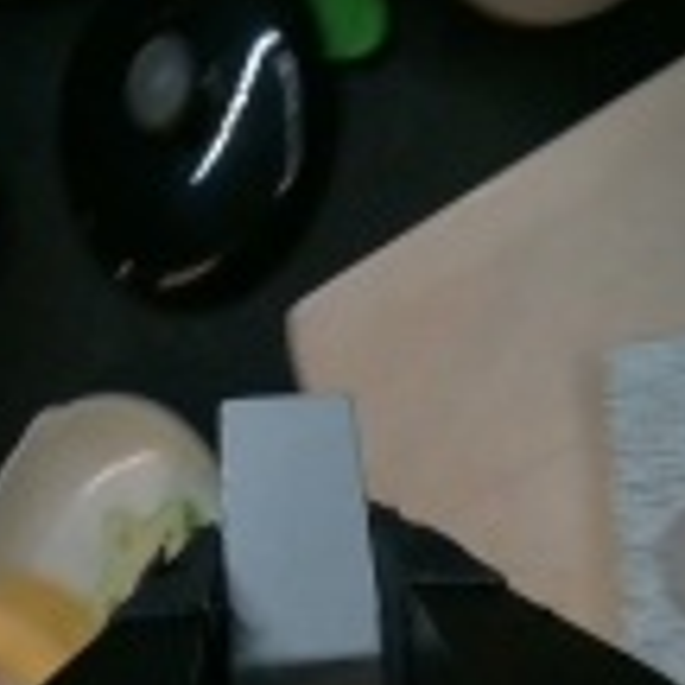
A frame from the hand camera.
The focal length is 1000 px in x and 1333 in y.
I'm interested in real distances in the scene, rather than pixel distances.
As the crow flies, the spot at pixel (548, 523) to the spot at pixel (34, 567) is 19 cm.
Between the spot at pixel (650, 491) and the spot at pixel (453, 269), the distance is 9 cm.
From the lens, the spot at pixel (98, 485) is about 36 cm away.
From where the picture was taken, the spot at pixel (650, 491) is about 32 cm away.
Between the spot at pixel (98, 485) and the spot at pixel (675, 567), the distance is 20 cm.
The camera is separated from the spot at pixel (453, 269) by 36 cm.
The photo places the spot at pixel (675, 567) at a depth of 32 cm.
